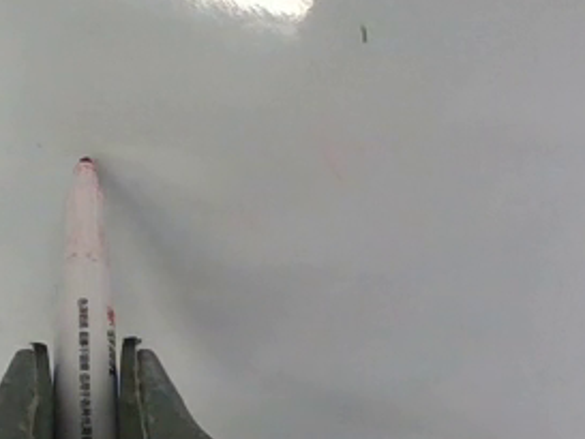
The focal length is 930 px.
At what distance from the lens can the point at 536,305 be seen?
18.2cm

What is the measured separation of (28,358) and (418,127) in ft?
0.278

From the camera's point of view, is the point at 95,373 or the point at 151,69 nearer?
the point at 95,373

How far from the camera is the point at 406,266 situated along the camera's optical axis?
18.3 cm

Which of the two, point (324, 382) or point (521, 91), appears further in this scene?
point (324, 382)

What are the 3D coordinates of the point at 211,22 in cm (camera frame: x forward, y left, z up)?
(17.2, 1.5, 3.6)

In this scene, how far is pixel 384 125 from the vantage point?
0.174 metres

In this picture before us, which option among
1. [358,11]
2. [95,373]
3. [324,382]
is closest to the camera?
[95,373]

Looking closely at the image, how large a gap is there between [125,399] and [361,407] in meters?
0.094

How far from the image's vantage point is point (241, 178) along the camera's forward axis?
18.2 cm

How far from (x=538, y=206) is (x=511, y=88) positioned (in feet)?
0.072

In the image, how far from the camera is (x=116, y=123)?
0.595ft

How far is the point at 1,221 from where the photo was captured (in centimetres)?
19.3

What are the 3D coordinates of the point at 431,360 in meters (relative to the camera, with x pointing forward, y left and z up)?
(0.189, -0.026, -0.028)

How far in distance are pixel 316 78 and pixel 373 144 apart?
16 mm

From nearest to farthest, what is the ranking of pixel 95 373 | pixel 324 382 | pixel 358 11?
1. pixel 95 373
2. pixel 358 11
3. pixel 324 382

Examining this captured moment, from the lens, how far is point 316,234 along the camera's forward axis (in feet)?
0.602

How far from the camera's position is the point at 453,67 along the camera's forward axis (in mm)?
169

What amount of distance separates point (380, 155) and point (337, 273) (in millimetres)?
25

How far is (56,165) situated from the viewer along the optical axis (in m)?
0.186

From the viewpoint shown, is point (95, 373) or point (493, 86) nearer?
point (95, 373)

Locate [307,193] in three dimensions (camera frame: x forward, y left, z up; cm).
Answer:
(18.1, -0.2, 0.5)

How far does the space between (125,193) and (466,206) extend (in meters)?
0.065
